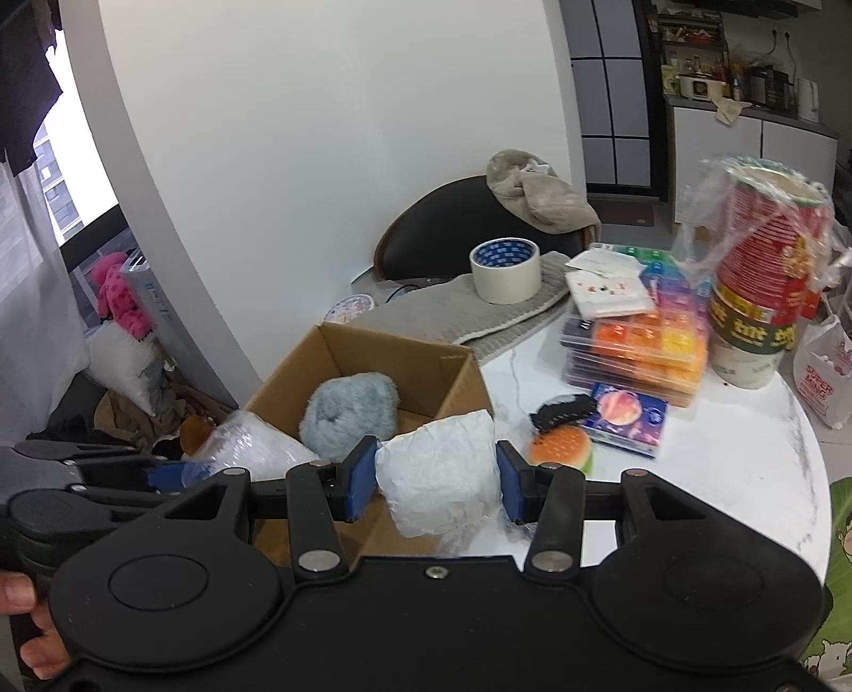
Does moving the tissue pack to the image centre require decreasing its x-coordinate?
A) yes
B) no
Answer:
A)
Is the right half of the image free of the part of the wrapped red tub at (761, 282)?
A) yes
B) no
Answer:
B)
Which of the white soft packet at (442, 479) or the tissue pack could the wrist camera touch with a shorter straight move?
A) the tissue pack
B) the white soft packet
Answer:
B)
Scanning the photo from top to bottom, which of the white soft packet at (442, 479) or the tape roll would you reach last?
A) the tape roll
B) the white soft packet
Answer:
B)
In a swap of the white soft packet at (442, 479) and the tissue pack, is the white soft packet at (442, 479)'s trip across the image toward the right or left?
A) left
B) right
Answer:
B)
